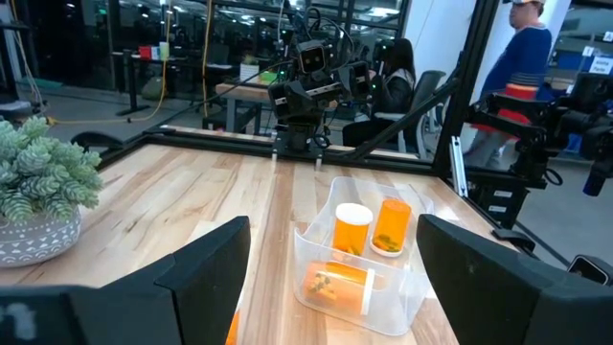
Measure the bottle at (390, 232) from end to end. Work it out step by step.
Physical span ≈ 8.1 cm
Opposite edges: (383, 255), (401, 200)
Span in pixels = √((401 − 383)² + (255 − 200)²) = 58 px
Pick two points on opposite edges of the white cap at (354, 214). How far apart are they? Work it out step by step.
Physical span ≈ 4.7 cm
Opposite edges: (335, 209), (372, 219)
Span in pixels = √((372 − 335)² + (219 − 209)²) = 38 px
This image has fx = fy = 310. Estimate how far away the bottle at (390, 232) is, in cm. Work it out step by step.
Depth = focal length × physical span / span in pixels = 310 × 8.1 / 58 = 43.3 cm
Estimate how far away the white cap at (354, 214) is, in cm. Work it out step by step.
Depth = focal length × physical span / span in pixels = 310 × 4.7 / 38 = 38.3 cm
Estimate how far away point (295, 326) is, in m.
0.31
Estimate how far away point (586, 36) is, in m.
3.41
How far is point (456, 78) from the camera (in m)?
0.71
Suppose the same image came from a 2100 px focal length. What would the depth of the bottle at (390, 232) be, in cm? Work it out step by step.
Depth = focal length × physical span / span in pixels = 2100 × 8.1 / 58 = 293.3 cm
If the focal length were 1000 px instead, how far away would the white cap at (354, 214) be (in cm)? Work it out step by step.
Depth = focal length × physical span / span in pixels = 1000 × 4.7 / 38 = 123.7 cm
